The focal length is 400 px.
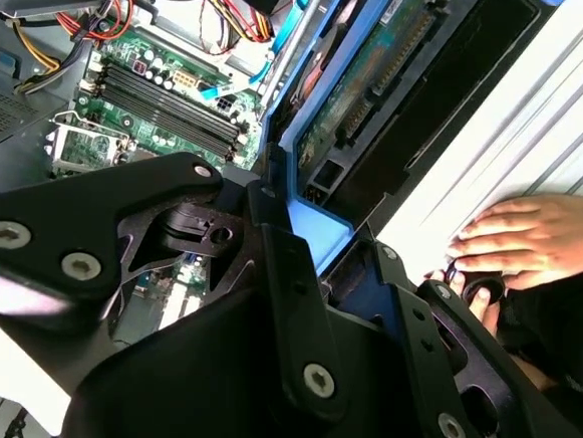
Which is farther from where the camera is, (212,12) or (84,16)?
(212,12)

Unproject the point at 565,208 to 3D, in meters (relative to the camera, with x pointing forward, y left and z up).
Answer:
(0.418, -0.286, 0.011)

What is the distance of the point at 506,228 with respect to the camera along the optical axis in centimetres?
42.7

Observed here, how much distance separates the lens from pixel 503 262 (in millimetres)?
424

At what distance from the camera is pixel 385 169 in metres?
0.132

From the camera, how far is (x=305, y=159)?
0.148 m

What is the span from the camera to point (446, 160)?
421 millimetres

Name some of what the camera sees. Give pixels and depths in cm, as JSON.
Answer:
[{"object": "blue rail", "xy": [312, 226], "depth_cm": 13.4}]

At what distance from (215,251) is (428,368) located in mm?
62

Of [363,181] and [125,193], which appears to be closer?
[125,193]

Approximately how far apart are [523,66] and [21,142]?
44.9cm

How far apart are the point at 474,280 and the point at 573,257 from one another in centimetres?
9.7

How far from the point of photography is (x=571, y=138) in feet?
1.338

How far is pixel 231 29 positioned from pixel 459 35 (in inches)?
10.27

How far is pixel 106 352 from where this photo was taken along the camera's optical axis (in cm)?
6.8

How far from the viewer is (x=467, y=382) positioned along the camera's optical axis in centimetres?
10.4

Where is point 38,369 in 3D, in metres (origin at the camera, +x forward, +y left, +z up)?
(0.060, 0.039, -0.023)

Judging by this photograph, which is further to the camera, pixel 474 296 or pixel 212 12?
pixel 474 296
